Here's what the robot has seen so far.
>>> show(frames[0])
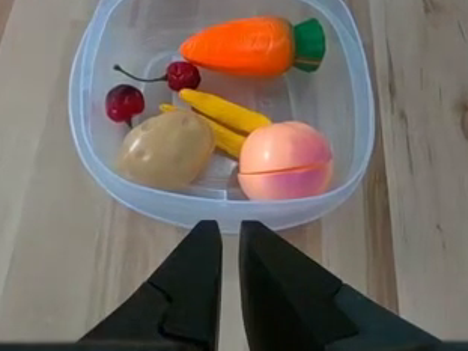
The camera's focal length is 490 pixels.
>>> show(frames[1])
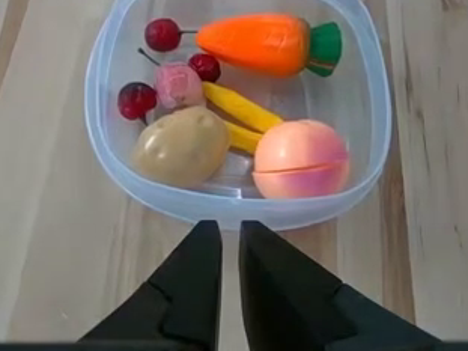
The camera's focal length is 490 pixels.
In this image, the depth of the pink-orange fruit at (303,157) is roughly 0.274 metres.
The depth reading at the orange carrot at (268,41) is 0.304 metres.
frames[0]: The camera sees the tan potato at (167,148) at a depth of 0.270 metres.
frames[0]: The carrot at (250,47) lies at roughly 0.305 metres from the camera.
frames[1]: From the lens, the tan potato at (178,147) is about 0.270 metres away.
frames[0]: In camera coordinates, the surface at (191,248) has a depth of 0.089 metres.
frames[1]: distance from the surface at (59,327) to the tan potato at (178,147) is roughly 0.117 metres
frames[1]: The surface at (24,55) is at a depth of 0.324 metres.
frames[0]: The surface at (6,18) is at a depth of 0.334 metres.
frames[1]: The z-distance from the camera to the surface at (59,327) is 0.258 metres.
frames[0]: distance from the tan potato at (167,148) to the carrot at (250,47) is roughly 0.087 metres
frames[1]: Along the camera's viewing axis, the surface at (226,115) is 0.319 metres out.
